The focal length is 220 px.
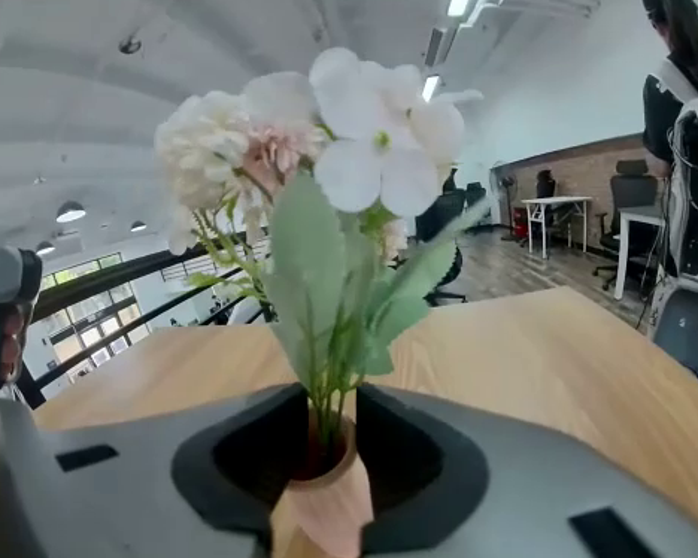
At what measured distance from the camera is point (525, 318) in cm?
34.6

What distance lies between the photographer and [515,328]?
331mm

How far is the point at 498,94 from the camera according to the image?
2991 millimetres

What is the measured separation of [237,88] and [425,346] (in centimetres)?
463.8

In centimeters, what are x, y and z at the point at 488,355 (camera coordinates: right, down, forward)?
(20.7, 11.3, 29.7)

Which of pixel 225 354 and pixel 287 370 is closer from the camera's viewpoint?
pixel 287 370

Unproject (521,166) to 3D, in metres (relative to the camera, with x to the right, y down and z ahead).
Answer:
(3.163, -2.013, 3.289)

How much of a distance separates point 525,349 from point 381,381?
221mm

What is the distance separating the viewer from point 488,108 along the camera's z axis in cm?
347.9

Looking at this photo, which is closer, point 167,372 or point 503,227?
point 167,372

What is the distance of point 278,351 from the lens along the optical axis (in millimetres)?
417

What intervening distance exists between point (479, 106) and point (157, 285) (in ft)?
35.681

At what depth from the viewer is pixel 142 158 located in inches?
136.10

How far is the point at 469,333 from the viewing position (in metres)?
0.358

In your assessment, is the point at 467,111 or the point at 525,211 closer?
the point at 525,211

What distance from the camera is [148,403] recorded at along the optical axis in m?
0.296

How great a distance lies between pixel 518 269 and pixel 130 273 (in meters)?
3.298
